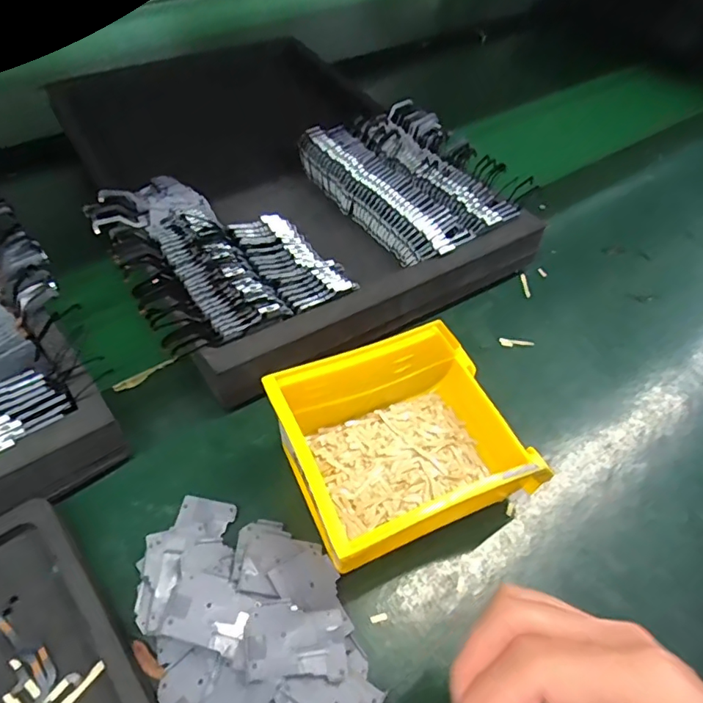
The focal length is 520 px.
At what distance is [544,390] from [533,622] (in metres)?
0.23

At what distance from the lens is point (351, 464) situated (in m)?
0.33

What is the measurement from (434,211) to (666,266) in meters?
0.22

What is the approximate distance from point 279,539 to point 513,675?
0.519 ft

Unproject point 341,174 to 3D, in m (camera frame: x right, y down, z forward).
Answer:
(-0.009, -0.155, 0.456)

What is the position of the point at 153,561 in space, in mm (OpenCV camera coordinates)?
(-104, 110, 273)

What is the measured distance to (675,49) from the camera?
800 millimetres

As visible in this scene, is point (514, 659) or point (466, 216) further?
point (466, 216)

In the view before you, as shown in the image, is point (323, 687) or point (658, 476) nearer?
point (323, 687)

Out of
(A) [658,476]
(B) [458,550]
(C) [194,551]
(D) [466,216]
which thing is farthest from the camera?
(D) [466,216]

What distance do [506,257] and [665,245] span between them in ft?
0.57

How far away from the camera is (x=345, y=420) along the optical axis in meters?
0.35

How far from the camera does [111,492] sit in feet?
1.05

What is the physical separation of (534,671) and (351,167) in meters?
0.39

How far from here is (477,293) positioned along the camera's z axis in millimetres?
444

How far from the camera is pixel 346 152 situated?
0.47m

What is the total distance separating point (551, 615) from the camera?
0.610 ft

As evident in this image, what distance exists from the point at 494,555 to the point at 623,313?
0.24 metres

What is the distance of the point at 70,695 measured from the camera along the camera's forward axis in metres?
0.24

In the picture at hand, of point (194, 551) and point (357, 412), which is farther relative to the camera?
point (357, 412)

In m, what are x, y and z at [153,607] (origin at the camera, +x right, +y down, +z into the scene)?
(-0.098, 0.127, 0.259)

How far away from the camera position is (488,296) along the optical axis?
1.457 feet

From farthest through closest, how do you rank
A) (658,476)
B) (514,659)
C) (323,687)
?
(658,476)
(323,687)
(514,659)
